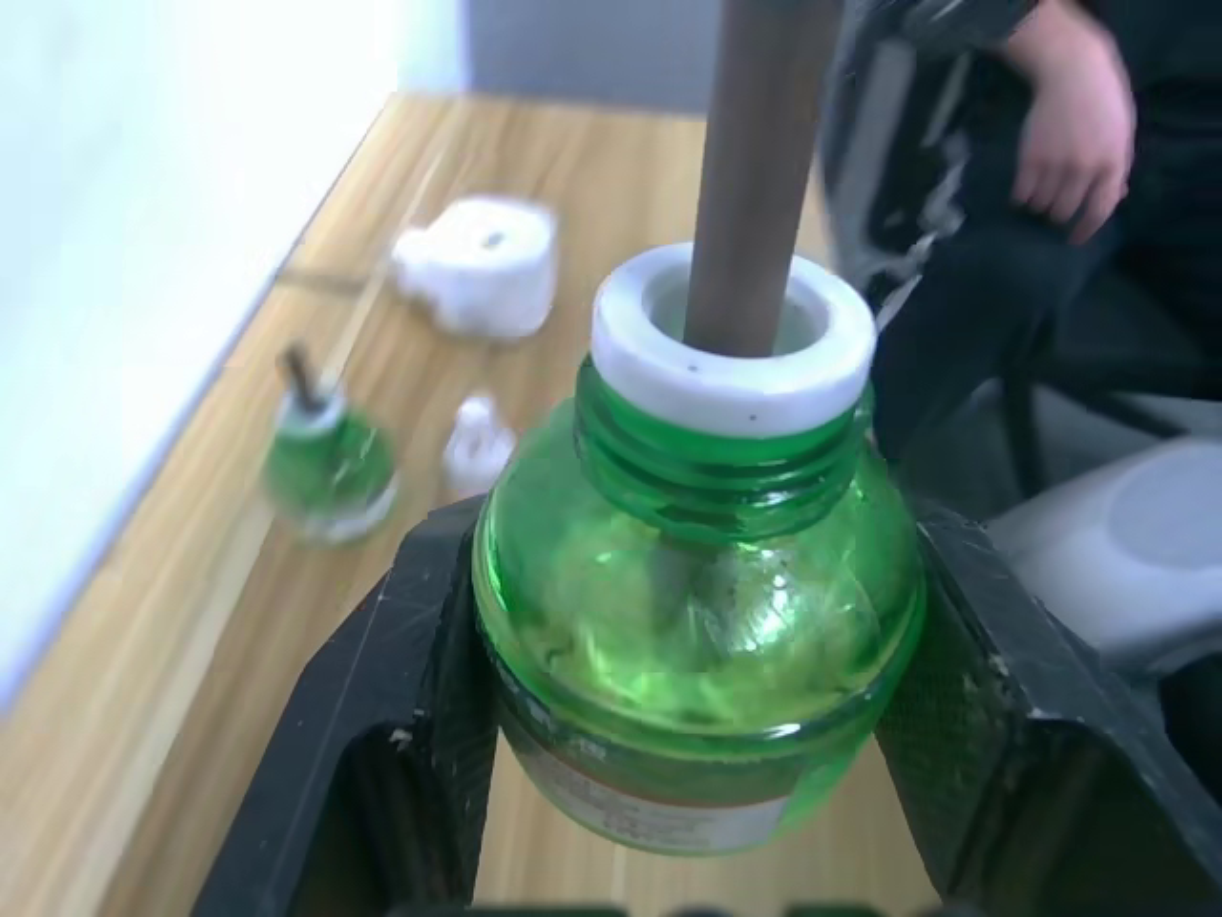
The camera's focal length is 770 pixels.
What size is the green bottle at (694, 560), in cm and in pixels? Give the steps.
Actual span ~ 5.6 cm
Edge pixels: (633, 260), (752, 844)
Span in pixels = sqrt((752 - 633)**2 + (844 - 260)**2) = 596 px
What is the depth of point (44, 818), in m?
0.231
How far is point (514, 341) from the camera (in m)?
0.370
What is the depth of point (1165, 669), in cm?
33.1
